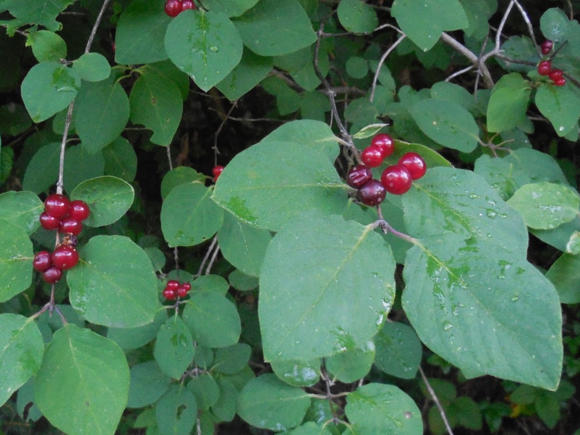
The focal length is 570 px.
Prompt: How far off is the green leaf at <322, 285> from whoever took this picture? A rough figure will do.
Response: The estimated depth of the green leaf at <322, 285> from the camera is 0.18 m.

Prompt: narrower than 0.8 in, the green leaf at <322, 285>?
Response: No.

